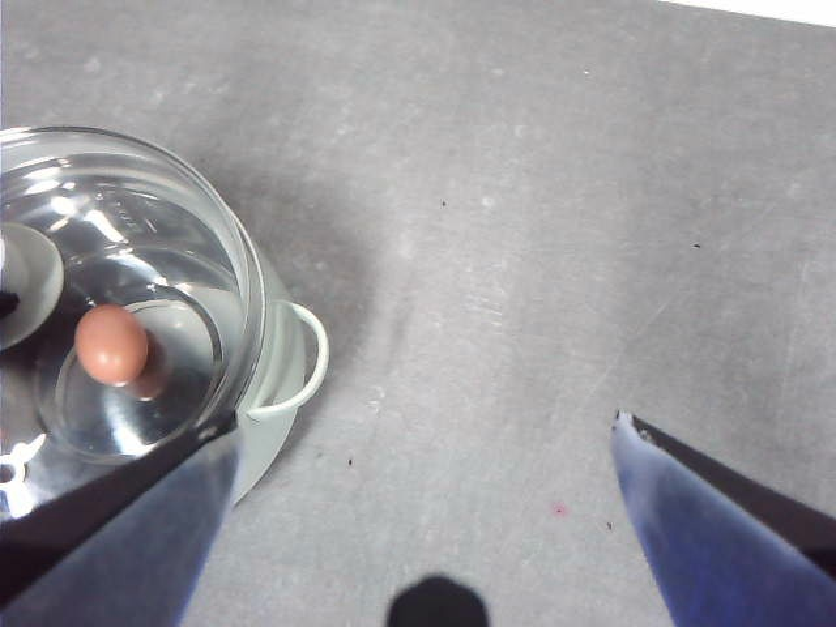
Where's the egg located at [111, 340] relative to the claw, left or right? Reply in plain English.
I'd say left.
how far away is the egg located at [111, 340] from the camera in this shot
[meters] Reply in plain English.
Around 0.379 meters.
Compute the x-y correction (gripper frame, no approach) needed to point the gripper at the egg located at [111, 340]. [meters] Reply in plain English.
The gripper should go 0.202 meters left and 0.082 meters down.
